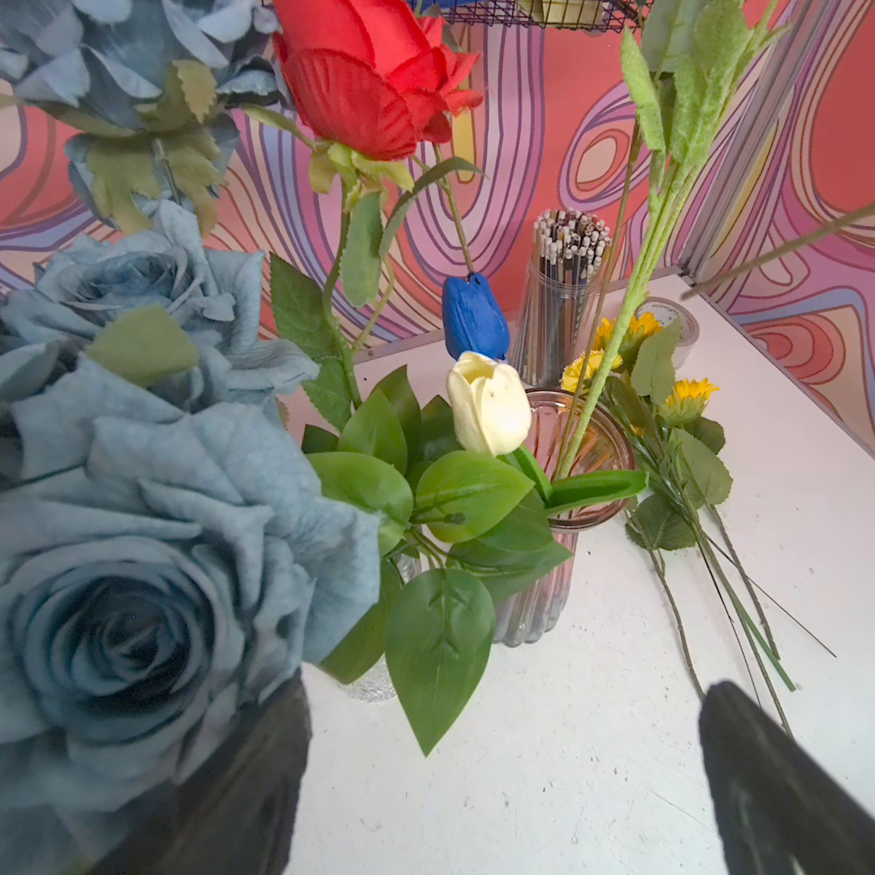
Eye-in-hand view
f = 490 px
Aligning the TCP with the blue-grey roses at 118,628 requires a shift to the left.
